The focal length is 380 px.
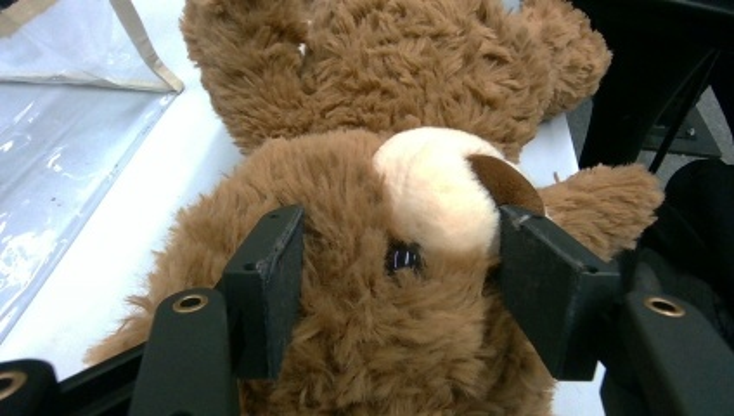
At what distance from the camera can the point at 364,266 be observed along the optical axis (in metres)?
0.09

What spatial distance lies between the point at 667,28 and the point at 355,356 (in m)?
0.42

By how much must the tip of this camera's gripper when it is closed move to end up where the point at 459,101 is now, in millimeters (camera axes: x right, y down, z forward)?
(33, -55, 60)

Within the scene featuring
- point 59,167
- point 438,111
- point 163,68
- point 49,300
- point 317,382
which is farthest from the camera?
point 163,68

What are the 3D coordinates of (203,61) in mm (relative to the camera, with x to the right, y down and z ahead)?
(-76, -68, 175)

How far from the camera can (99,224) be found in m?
0.22

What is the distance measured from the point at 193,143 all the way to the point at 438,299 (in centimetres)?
23.5

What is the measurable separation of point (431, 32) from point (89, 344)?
0.728 ft

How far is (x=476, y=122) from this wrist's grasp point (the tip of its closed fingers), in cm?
8.3

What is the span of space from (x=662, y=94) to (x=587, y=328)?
0.45 m

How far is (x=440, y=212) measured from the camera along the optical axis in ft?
0.28

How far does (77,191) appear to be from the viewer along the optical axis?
0.24 m

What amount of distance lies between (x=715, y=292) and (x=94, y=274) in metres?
0.38

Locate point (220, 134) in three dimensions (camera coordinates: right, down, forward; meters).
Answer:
(-0.104, -0.052, 0.268)

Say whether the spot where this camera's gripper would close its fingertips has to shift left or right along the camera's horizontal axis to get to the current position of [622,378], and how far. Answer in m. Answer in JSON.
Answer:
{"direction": "right", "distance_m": 0.031}

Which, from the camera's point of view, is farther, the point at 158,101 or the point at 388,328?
the point at 158,101

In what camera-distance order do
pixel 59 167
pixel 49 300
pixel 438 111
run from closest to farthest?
pixel 438 111, pixel 49 300, pixel 59 167

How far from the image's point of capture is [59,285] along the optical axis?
7.90 inches

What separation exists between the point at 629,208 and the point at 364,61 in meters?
0.14

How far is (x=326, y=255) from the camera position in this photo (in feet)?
0.29

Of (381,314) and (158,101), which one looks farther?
(158,101)

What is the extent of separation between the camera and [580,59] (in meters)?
0.22

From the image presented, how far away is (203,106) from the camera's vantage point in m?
0.29

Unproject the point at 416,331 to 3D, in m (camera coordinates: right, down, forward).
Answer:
(0.011, 0.027, 0.081)

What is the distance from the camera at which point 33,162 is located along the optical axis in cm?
25.3

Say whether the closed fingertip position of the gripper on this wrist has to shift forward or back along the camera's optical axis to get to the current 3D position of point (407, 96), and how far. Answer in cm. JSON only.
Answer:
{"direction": "forward", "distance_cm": 5.6}

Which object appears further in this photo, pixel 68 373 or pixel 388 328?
pixel 68 373
